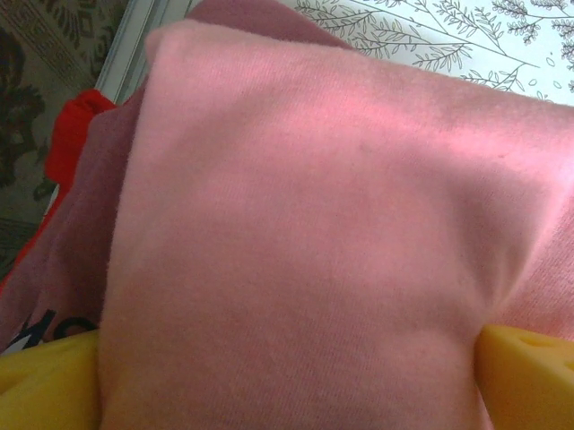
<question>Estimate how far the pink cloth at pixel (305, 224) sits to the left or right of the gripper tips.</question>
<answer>2 millimetres to the right</answer>
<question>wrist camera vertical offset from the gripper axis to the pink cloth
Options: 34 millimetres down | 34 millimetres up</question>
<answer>34 millimetres up</answer>
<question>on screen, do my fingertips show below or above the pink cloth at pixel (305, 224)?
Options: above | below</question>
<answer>below</answer>
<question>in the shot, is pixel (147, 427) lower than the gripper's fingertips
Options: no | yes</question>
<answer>yes</answer>
